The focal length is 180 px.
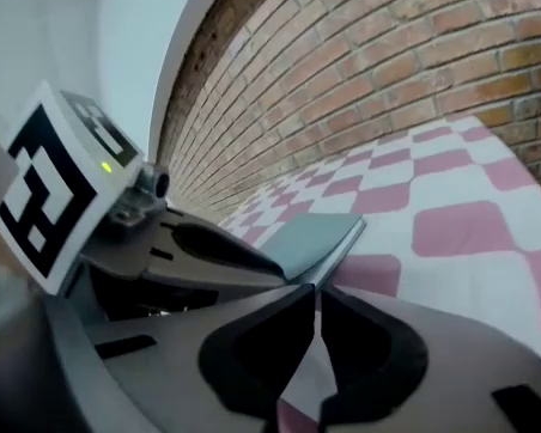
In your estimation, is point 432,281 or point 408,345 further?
point 432,281

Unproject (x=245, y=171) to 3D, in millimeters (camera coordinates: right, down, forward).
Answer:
(-127, -221, 901)

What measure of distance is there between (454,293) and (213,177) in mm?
1245

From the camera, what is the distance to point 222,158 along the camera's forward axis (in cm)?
96.7

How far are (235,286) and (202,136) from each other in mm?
1034

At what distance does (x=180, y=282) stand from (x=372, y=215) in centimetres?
20.1

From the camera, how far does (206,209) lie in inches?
67.24

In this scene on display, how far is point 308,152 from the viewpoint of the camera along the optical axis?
23.07 inches

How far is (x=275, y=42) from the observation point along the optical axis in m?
0.396

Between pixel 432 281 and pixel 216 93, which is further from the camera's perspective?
pixel 216 93

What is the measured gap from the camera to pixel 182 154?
1.289 m

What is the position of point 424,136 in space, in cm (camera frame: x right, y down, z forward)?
(30.2, -15.8, 25.5)

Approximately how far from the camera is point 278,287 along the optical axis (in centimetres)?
13.1

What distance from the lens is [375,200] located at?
216mm

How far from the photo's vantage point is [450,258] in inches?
3.63

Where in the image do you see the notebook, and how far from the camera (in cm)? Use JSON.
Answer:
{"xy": [308, 238], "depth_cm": 23.5}

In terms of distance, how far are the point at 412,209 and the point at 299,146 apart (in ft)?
1.648

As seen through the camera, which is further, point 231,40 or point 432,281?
point 231,40
